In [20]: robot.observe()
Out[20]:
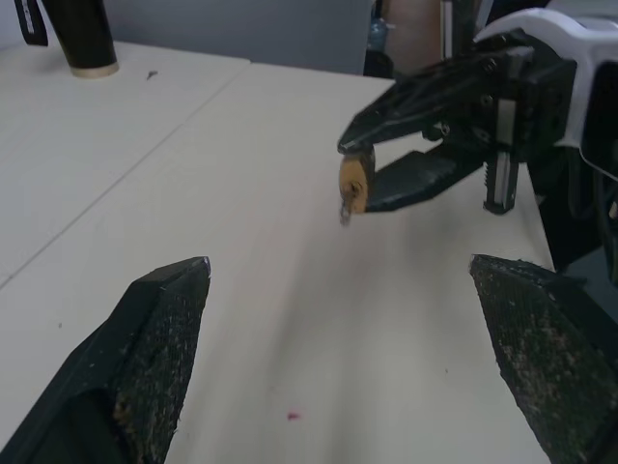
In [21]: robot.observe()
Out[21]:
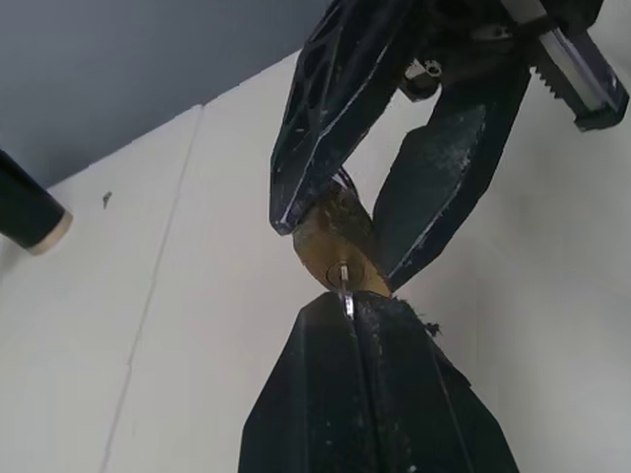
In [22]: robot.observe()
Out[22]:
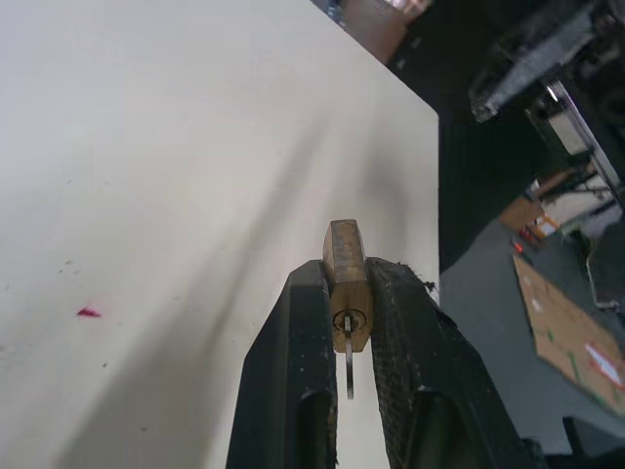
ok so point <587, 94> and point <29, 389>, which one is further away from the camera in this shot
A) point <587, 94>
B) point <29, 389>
A
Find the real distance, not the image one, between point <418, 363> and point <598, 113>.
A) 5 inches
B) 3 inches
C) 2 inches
A
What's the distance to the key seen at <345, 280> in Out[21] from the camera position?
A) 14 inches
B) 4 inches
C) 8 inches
B
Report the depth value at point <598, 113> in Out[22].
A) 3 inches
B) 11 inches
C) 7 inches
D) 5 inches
D
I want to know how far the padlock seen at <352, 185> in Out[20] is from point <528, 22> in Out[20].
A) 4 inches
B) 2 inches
A
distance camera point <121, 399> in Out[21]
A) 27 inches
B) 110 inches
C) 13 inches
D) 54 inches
C
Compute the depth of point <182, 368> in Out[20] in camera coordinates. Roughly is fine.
3 inches
